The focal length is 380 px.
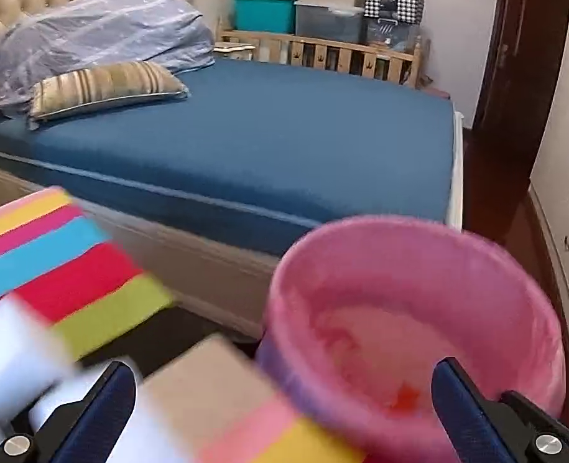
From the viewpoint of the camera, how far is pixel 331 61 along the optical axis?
9.515 feet

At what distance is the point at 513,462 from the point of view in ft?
0.196

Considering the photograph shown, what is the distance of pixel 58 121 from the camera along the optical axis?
1.061 metres

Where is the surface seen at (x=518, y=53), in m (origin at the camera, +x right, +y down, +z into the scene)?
(2.035, -1.606, 2.658)

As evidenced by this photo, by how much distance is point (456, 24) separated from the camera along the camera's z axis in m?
2.966

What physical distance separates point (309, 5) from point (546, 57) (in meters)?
2.108

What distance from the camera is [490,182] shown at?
251.6cm

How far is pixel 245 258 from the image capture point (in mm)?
832

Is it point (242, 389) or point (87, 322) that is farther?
point (87, 322)

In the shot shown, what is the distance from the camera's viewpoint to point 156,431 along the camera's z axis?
0.184m

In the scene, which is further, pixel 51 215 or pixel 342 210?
pixel 342 210

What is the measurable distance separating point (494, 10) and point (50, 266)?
12.659ft

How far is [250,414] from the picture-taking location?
20.0 cm

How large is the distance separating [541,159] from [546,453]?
8.917 ft

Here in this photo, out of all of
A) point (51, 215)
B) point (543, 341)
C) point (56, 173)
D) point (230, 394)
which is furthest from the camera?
point (56, 173)

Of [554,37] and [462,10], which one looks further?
[462,10]

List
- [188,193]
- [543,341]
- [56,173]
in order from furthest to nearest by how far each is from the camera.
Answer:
[56,173] > [188,193] > [543,341]

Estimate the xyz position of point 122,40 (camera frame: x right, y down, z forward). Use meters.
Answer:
(-0.736, -0.888, 1.498)

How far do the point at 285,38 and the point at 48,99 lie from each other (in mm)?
2389

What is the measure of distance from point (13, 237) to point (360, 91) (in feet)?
5.143

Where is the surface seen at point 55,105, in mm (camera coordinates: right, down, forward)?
(-731, -419, 1030)

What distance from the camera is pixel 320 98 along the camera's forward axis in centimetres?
142.3
